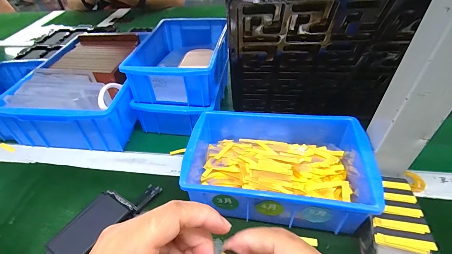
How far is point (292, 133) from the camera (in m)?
0.283
